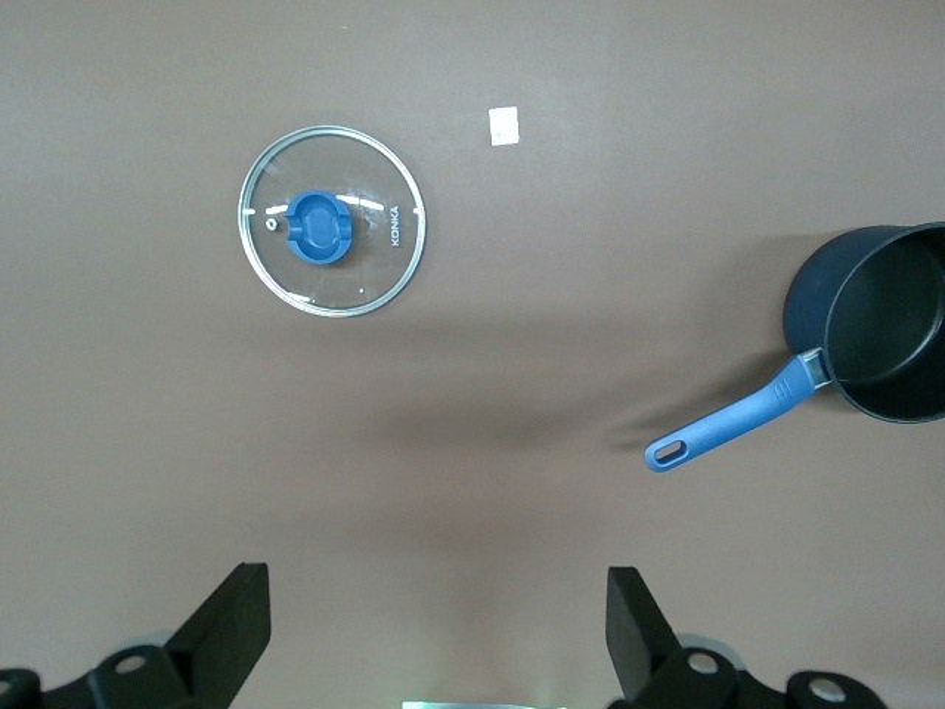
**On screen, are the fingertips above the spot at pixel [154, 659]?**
Yes.

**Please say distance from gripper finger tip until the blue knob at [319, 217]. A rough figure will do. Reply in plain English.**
Something like 0.39 meters.

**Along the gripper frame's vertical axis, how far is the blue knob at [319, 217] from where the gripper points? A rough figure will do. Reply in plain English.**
Shift 0.15 meters up.

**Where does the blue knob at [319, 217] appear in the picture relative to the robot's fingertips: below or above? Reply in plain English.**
In the picture, the blue knob at [319, 217] is above the robot's fingertips.

